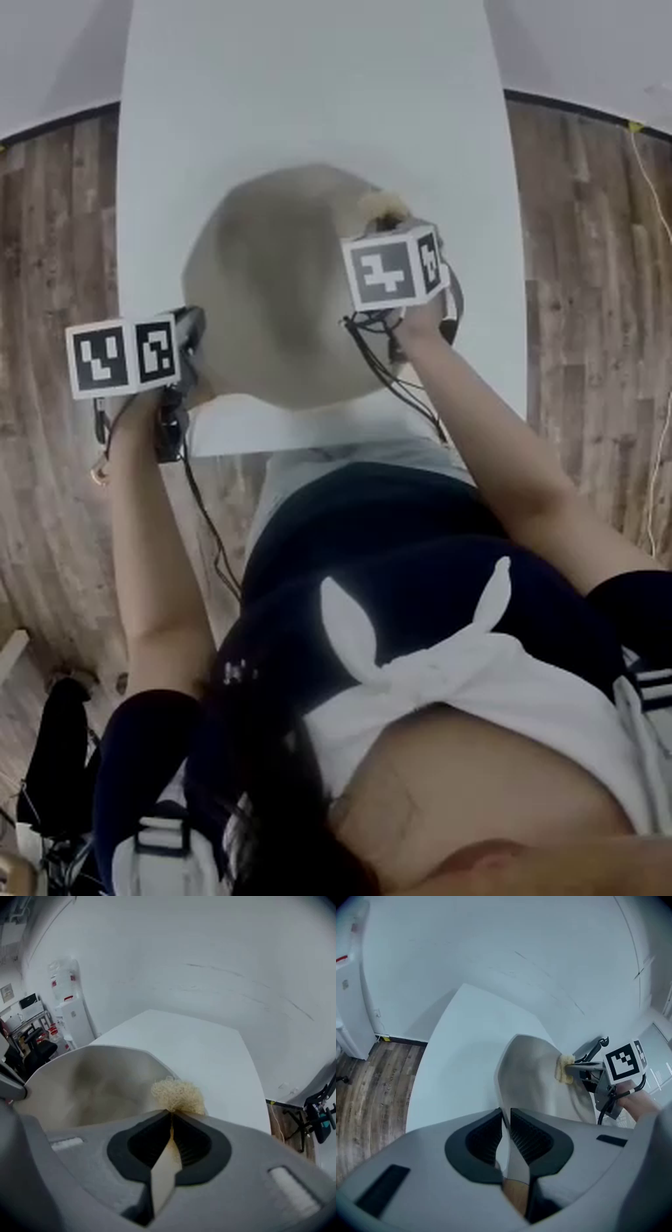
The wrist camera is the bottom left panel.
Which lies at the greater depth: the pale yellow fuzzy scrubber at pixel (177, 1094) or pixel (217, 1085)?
pixel (217, 1085)

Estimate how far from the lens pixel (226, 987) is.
472 mm

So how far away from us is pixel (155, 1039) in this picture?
366 mm

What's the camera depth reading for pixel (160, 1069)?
145 mm

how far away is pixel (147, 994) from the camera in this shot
639 mm

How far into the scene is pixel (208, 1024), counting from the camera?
554 mm

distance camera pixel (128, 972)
551 mm

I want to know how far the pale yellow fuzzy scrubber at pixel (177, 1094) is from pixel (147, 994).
780 mm

